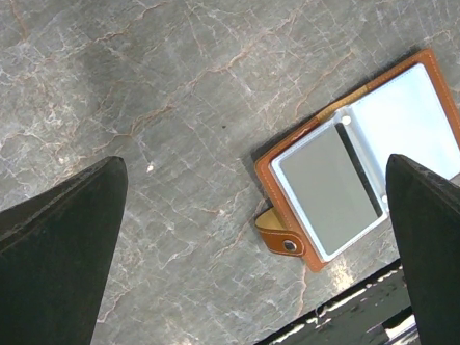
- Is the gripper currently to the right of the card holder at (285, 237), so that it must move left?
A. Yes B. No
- B
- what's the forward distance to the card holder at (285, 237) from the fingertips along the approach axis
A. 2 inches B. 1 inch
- A
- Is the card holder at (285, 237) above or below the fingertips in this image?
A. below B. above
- A
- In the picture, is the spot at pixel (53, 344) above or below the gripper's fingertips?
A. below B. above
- A
